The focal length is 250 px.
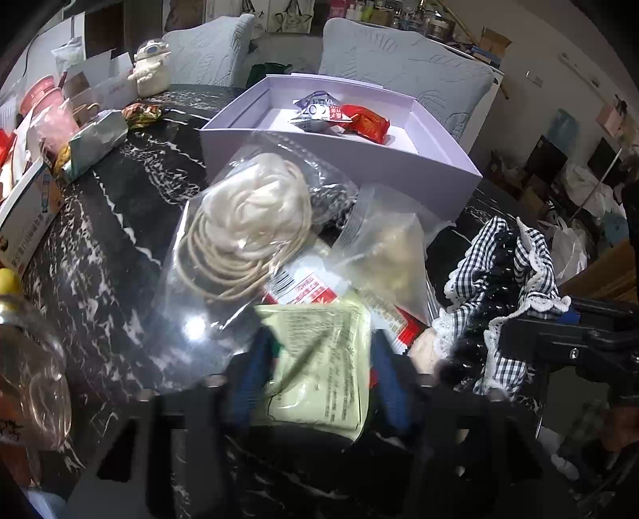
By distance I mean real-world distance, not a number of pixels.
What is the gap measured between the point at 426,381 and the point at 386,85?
0.626 meters

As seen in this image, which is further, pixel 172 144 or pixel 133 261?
pixel 172 144

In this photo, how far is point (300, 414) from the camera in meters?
0.095

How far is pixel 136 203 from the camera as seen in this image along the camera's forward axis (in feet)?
0.568

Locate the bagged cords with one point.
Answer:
[247,224]

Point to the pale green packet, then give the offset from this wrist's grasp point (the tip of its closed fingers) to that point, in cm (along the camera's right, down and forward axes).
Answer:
[320, 359], offset (0.1, 0.6, -2.3)

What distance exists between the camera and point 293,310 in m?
0.110

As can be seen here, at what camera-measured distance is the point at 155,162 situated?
0.211m

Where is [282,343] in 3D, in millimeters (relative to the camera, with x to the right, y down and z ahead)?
(-16, 32, 103)

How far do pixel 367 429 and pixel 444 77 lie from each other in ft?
2.160

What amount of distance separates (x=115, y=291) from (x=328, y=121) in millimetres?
244

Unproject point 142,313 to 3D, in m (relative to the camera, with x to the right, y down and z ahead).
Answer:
(-0.109, 0.027, 0.121)

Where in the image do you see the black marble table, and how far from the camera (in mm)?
(119,224), 158 mm

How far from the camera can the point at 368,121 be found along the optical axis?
25.2 cm

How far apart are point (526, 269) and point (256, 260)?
0.148m

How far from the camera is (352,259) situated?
0.141 metres

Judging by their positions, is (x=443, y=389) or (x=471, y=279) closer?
(x=443, y=389)

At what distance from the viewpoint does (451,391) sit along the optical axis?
0.227 feet

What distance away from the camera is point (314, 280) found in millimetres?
138

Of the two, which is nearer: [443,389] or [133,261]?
[443,389]
